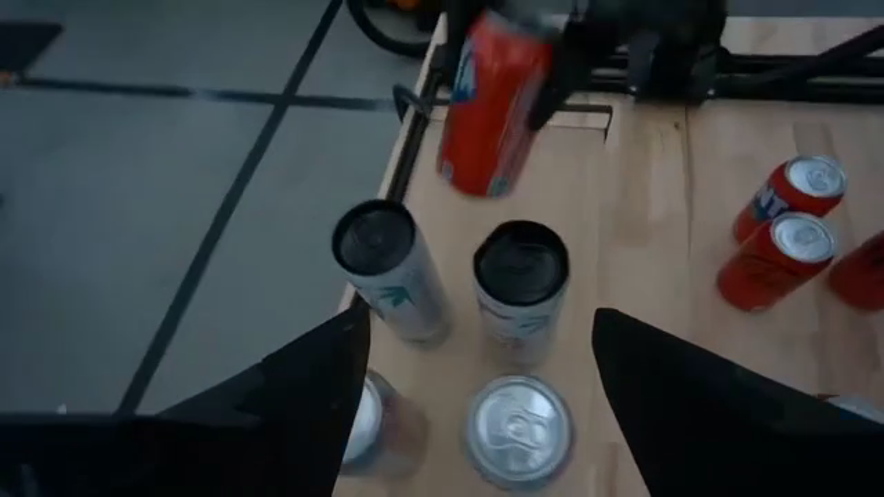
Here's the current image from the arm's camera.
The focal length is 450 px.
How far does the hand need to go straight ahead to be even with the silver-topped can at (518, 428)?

9.8 centimetres in the pointing direction.

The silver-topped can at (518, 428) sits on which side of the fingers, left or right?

The answer is right.

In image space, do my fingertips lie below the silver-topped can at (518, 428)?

No.

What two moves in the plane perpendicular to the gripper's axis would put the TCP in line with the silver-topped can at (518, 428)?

The gripper should go 2.9 centimetres right and 11.6 centimetres down.

